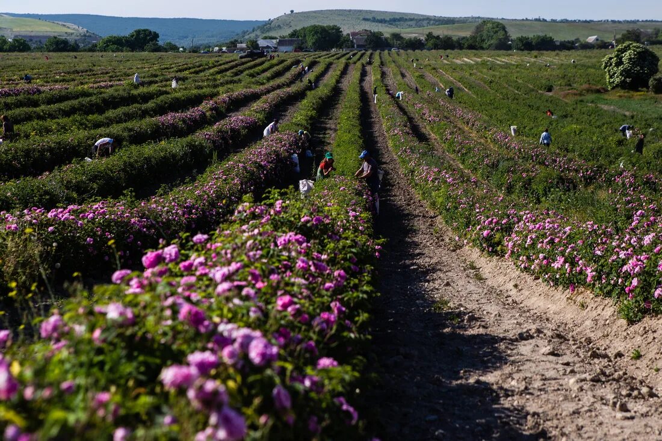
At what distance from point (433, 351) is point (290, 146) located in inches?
583

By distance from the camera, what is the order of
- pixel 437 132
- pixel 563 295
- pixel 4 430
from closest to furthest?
pixel 4 430 → pixel 563 295 → pixel 437 132

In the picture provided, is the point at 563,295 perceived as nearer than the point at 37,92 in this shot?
Yes

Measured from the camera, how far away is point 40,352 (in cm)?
332

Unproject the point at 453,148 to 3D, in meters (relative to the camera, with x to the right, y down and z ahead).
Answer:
(5.11, -3.01, 23.59)

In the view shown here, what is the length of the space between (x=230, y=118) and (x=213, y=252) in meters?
23.3

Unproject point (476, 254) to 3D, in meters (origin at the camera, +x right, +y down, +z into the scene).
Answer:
(2.96, 0.68, 11.47)

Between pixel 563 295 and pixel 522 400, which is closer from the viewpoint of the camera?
pixel 522 400

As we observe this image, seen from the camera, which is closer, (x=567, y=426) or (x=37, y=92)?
(x=567, y=426)

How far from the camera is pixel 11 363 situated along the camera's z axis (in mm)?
2961

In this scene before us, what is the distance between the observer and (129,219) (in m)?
9.67

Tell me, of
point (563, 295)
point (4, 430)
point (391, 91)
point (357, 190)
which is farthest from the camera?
point (391, 91)

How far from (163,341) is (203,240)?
161 cm

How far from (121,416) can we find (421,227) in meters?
11.9

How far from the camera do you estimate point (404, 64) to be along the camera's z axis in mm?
79938

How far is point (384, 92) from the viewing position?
43.6 metres

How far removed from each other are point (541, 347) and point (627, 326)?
4.19 feet

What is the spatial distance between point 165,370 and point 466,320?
6094 mm

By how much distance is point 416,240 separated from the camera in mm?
13156

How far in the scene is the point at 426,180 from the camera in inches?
661

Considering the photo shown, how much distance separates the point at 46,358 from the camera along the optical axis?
2990 mm

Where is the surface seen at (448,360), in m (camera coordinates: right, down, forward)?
(1.40, 1.66, 6.71)

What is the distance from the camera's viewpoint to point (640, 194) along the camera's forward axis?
1524 cm
